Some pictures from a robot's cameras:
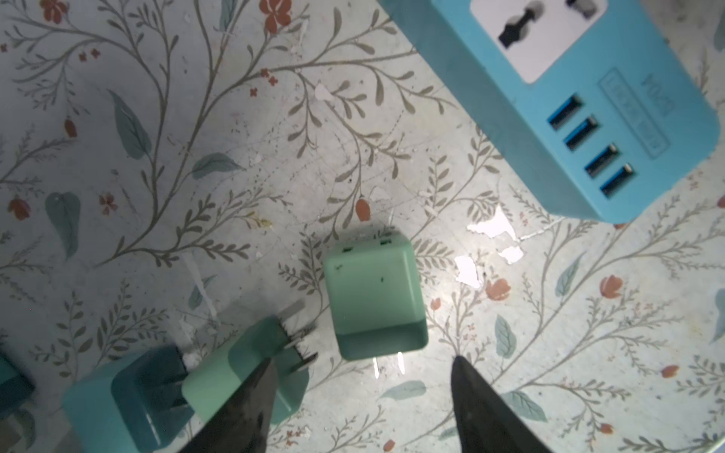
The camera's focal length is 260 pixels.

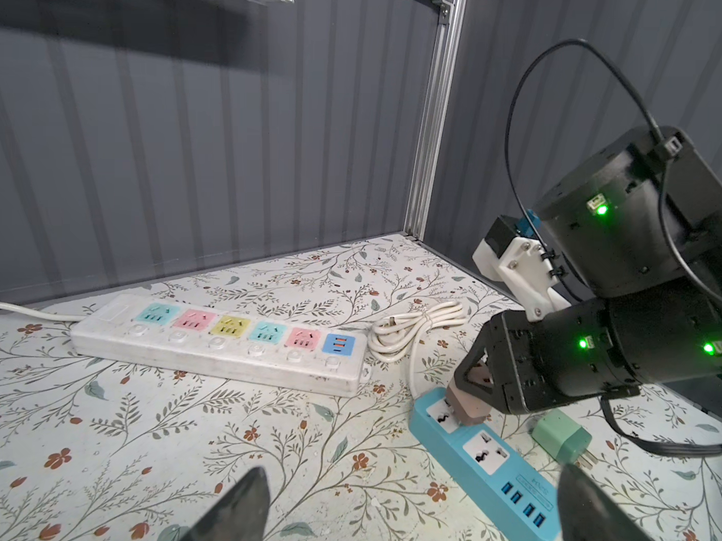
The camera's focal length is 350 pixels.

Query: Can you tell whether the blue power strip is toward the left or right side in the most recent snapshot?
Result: right
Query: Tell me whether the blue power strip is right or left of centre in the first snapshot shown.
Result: right
